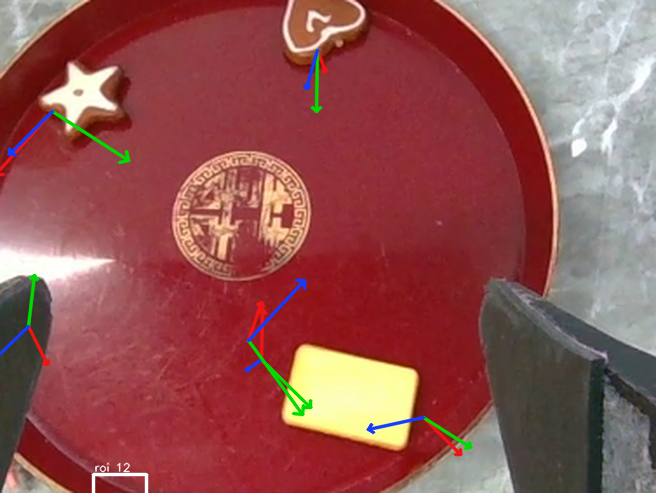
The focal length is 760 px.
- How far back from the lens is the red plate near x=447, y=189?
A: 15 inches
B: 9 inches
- A
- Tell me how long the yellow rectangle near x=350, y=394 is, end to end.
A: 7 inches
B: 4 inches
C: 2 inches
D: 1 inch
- C
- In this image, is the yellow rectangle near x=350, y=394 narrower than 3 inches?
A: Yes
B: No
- A
